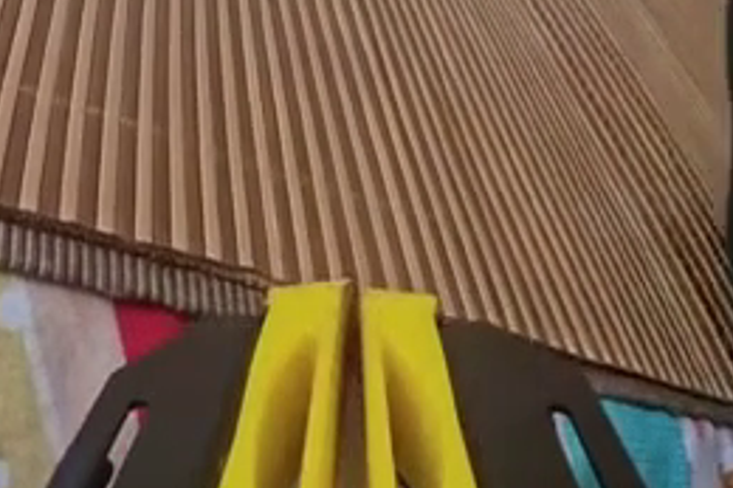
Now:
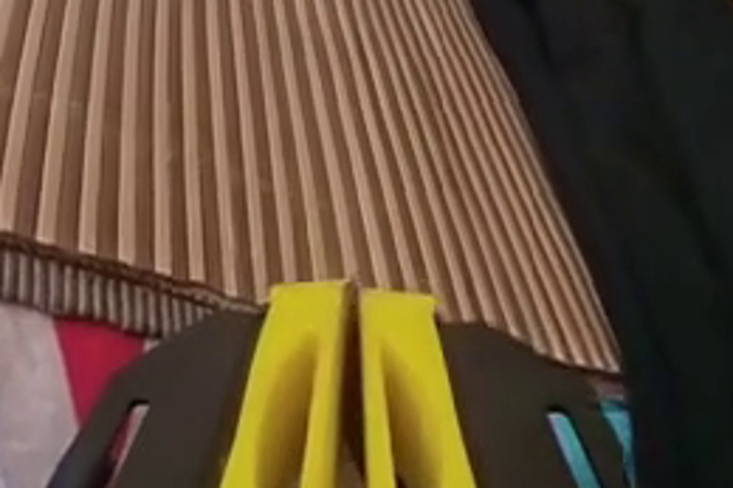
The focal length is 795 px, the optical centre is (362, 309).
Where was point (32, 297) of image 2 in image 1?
[95, 283]
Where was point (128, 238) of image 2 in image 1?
[181, 231]
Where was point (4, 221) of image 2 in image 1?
[68, 215]
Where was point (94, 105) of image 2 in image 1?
[142, 117]
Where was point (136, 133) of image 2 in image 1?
[181, 144]
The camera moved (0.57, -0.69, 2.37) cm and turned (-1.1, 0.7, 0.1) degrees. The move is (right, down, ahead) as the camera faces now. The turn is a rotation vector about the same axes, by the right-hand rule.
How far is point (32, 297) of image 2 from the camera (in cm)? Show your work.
Same point in image 1: (95, 283)
Lens distortion: too large to triangulate
Depth ≈ 19.3 cm
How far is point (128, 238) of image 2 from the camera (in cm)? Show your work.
Same point in image 1: (181, 231)
Lens distortion: small
Without the rotation = (181, 231) rotated by (1.1, -0.7, -0.1) degrees = (170, 216)
Parallax in x = 170 - 128 = 42 px
Pixels from centre = 170 - 362 = -192 px
Depth = (focal length * move right - pixels from centre * move ahead) / parallax = (795 * 0.57 - (-192) * 2.37) / 42 = (453.15 - (-455.04)) / 42 = 908.19 / 42 = 21.6 cm
